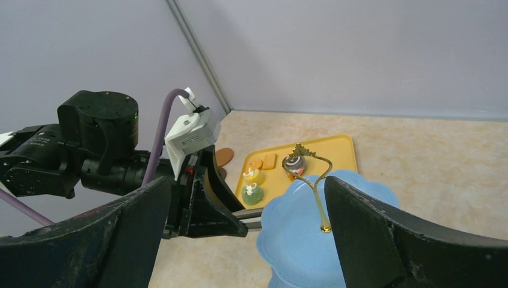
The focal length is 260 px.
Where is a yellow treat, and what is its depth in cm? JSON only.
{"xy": [253, 176], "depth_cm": 67.3}
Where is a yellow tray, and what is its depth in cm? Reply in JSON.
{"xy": [332, 147], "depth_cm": 68.5}
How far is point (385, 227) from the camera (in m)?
0.085
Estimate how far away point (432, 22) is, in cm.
53.5
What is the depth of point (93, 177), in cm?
28.8
